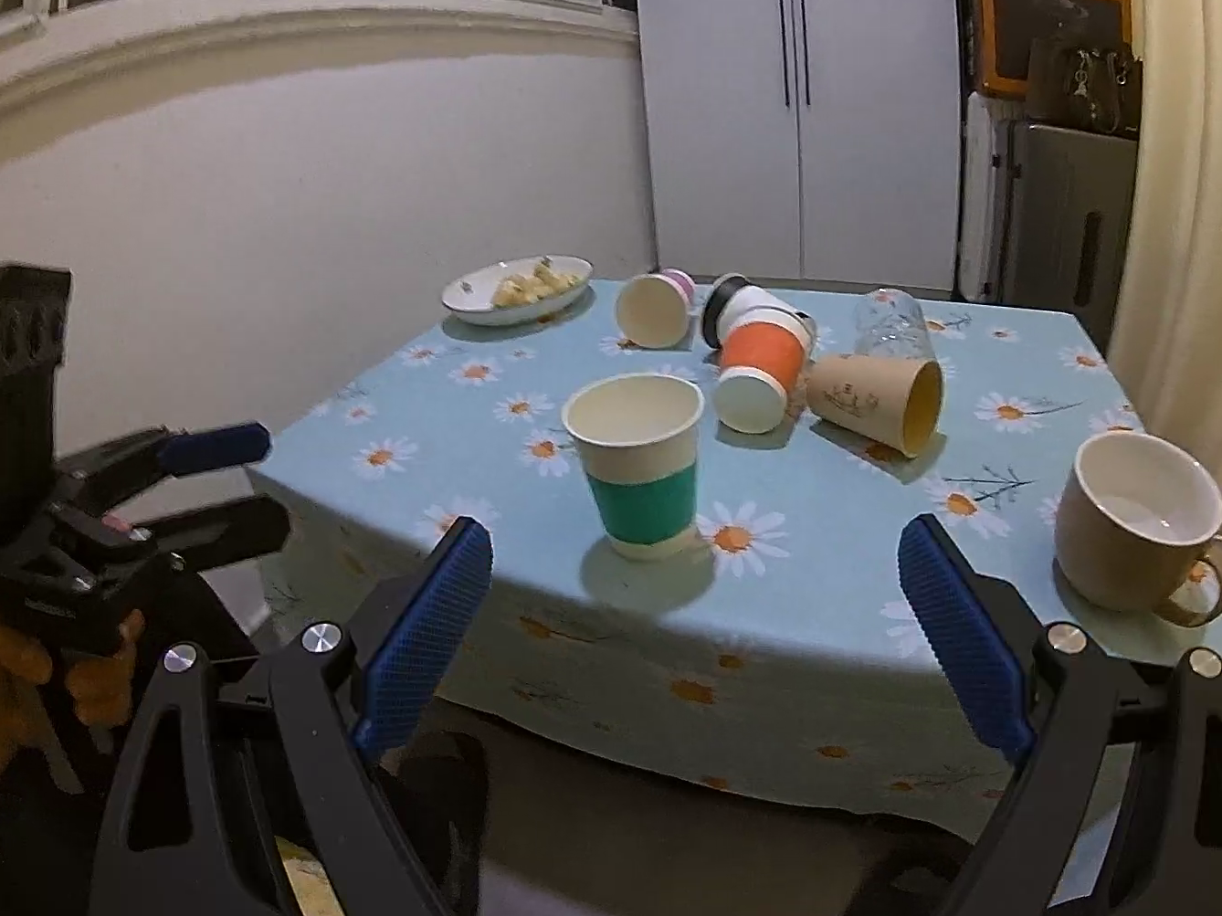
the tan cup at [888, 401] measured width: 2.3 in
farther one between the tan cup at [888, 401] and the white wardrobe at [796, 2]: the white wardrobe
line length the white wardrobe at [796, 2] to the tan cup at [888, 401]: 61.3 in
